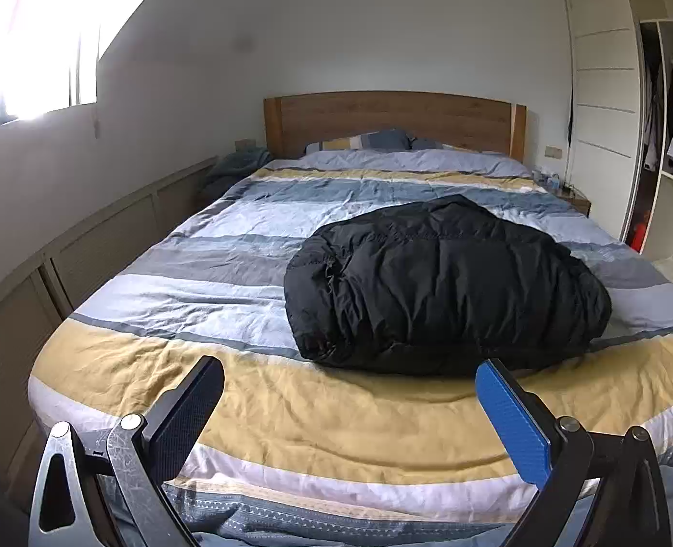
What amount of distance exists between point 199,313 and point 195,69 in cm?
188.8

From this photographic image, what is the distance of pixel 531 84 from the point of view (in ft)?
4.75

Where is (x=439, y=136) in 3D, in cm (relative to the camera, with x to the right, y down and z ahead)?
(68.9, -92.4, 175.6)

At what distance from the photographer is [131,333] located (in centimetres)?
48.1

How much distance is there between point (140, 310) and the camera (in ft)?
1.78

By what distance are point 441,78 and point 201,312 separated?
196.7 cm

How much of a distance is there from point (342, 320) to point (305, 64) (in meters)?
1.95

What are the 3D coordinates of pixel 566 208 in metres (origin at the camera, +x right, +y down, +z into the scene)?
(1.048, -0.298, 1.026)

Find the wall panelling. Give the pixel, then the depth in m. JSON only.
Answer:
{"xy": [102, 253], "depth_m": 1.112}

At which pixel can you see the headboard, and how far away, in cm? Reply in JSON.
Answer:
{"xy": [392, 120], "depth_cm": 175.6}

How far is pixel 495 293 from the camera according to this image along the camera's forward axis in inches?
13.96

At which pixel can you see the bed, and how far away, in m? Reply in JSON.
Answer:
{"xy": [247, 398], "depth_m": 0.377}

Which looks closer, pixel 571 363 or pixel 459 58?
pixel 571 363

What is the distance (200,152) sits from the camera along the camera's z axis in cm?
184.0

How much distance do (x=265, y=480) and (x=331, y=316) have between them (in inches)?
9.01

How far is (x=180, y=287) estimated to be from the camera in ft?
2.03

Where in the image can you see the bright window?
(25, 42)

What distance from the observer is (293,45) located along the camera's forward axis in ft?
5.12

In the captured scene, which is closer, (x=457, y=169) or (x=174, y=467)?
(x=174, y=467)

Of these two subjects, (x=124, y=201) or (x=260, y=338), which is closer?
(x=260, y=338)

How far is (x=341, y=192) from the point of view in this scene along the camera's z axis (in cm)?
119.2
